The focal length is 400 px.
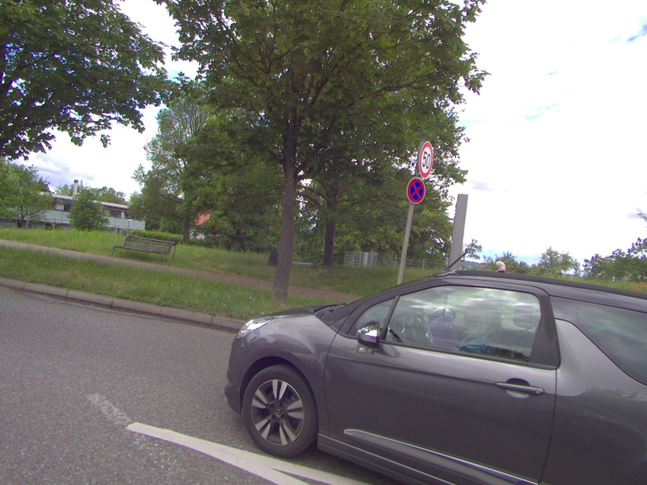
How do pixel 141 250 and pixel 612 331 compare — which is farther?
pixel 141 250

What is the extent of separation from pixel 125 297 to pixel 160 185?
42.4 m

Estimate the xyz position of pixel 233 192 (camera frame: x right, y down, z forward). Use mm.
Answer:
(-3663, -1992, 16662)

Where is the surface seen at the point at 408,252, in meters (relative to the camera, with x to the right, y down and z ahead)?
(10.45, 1.20, 48.31)

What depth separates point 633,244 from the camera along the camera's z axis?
71.7 meters

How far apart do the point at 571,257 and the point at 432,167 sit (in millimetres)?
54967

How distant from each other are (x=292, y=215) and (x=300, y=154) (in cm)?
126

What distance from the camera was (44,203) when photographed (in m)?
48.0

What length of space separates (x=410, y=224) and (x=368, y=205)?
4.81 metres

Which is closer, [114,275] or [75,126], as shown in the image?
[114,275]

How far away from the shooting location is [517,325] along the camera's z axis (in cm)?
247

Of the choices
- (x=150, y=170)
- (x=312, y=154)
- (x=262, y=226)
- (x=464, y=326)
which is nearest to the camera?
(x=464, y=326)

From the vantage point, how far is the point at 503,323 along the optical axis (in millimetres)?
2569

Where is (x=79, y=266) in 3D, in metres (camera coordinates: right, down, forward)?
(-6.16, 0.60, 10.35)

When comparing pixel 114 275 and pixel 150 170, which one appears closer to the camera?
pixel 114 275

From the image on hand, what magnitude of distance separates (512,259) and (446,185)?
135 ft

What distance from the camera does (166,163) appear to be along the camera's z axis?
44980mm

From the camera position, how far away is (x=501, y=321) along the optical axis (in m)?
2.58

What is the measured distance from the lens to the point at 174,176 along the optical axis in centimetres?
4883

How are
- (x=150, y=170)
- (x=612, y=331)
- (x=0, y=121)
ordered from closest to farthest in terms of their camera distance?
(x=612, y=331), (x=0, y=121), (x=150, y=170)

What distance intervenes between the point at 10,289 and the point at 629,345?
9458 millimetres

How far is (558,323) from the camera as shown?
2265 millimetres

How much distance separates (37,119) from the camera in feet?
30.6
